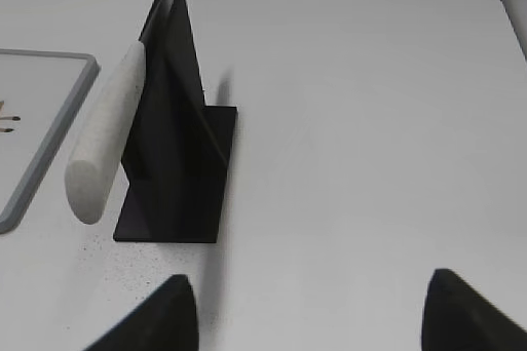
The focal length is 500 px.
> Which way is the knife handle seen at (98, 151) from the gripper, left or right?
left
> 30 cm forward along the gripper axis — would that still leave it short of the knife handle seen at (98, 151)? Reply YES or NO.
NO
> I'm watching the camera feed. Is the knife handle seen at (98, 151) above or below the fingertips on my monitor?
above
